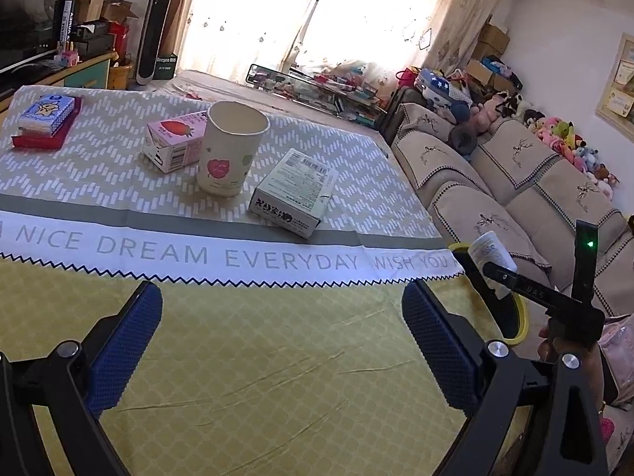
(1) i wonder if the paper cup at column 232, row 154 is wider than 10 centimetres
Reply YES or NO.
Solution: NO
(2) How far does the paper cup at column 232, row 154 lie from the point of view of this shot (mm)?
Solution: 284 millimetres or so.
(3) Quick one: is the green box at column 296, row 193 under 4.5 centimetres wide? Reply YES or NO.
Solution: NO
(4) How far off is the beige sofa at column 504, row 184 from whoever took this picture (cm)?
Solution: I'd estimate 166.9 centimetres.
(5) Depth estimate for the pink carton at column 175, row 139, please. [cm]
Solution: Its depth is about 30.9 centimetres.
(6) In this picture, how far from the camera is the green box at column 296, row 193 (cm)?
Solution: About 31.9 centimetres from the camera.
